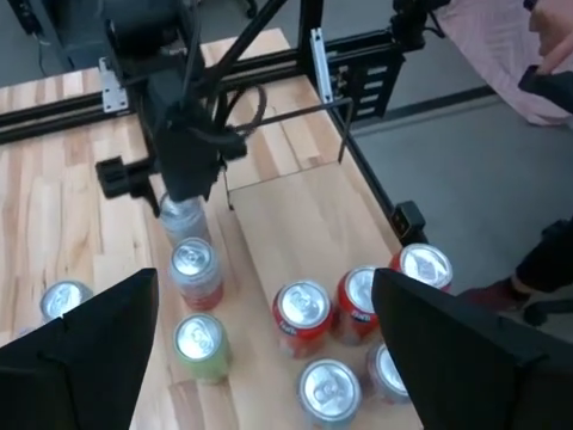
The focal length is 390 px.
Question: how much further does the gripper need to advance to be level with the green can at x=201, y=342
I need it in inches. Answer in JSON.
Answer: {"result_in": 10.5}

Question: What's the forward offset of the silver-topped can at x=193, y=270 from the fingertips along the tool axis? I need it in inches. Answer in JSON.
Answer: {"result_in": 13.8}

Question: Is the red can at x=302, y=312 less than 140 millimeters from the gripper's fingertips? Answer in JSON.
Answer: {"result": false}

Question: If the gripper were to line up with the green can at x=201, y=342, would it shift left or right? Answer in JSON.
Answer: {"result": "left"}

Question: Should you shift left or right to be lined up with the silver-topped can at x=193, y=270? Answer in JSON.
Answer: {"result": "left"}

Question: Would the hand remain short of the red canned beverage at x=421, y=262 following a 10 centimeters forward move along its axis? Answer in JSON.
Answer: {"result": true}

